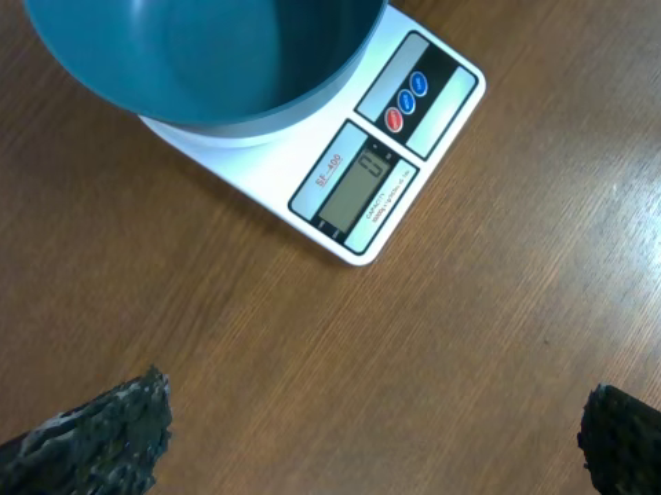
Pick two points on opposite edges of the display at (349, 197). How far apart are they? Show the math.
Real size ≈ 5.1 cm
Endpoints: (332, 224), (378, 157)
Apparent size = √((378 - 332)² + (224 - 157)²) = 81 px
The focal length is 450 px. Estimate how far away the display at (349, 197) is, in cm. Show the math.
Depth = focal length · real size / apparent size = 450 · 5.1 / 81 = 28.3 cm
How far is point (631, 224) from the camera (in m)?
0.304
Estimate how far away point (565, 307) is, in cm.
29.5
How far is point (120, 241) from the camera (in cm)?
28.6
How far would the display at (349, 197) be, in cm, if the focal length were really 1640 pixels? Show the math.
Depth = focal length · real size / apparent size = 1640 · 5.1 / 81 = 103.3 cm
